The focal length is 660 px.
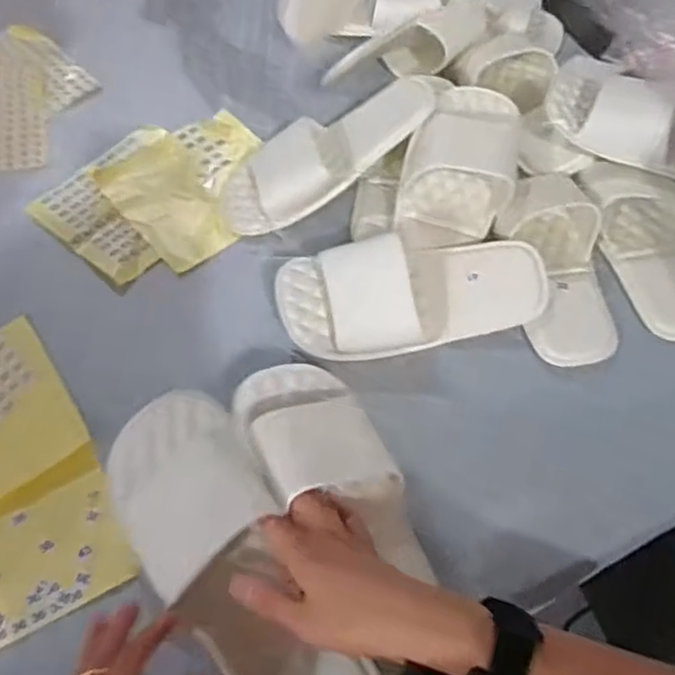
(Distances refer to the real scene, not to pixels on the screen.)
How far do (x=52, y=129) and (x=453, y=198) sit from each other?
0.45 metres

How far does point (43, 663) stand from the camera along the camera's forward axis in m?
0.47

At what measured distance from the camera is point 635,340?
0.57 m

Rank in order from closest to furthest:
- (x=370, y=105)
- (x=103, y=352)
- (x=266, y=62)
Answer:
(x=103, y=352) → (x=370, y=105) → (x=266, y=62)

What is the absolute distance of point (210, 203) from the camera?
68.3cm

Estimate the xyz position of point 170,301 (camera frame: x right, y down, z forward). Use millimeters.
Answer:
(-158, -34, 627)

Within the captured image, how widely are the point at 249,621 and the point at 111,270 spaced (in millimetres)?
359

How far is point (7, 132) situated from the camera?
0.73 meters

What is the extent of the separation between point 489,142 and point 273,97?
11.36 inches

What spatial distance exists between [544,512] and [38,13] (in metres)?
0.94

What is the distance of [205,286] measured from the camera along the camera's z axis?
634mm

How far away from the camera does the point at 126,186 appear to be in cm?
69.3

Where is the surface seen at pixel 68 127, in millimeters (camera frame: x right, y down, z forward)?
(-297, -231, 737)

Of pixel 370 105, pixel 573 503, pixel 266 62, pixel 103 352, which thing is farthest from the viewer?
pixel 266 62

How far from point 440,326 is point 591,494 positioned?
0.18m

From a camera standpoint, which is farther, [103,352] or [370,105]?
[370,105]

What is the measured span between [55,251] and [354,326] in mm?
310

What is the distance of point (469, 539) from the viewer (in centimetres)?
51.0

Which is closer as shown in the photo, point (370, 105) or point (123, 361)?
point (123, 361)

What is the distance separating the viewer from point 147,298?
624 millimetres

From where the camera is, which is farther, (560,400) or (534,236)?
(534,236)

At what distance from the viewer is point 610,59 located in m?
0.74

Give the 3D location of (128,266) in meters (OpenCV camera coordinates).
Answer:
(-0.201, -0.068, 0.637)
